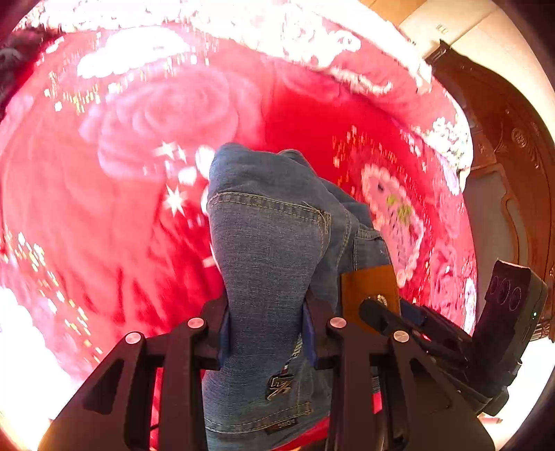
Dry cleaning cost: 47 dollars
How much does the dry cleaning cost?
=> The dry cleaning costs 47 dollars.
Which sits closer to the camera, pixel <241, 212> or pixel <413, 175>, in this frame? Use a full sentence.
=> Between pixel <241, 212> and pixel <413, 175>, the one more in the foreground is pixel <241, 212>.
Please tell me the depth of the red rose-printed blanket at pixel <121, 208> as seen from the camera. Use a full sentence.
=> From where the picture was taken, the red rose-printed blanket at pixel <121, 208> is about 182 mm away.
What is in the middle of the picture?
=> A piece of dark blue denim clothing
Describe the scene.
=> A dark blue denim garment lies bunched up on a shiny red floral bed cover. Black gripper fingers reach in from the bottom of the view. Carved brown wood is visible at the right.
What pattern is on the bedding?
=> Flowers
Hey, which is nearer the camera, pixel <412, 118> or pixel <179, 214>? Use a full sentence.
=> Between pixel <412, 118> and pixel <179, 214>, the one closer to the camera is pixel <179, 214>.
